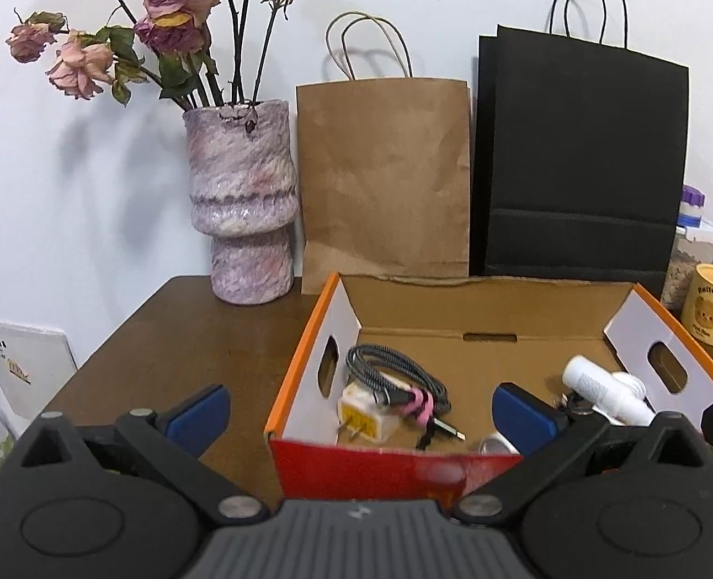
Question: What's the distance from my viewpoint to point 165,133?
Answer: 54 cm

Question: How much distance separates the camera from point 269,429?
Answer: 22 cm

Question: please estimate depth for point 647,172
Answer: 38 cm

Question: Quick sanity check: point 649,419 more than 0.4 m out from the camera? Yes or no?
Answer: No

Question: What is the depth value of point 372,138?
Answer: 46 cm

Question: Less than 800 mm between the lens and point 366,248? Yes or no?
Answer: Yes

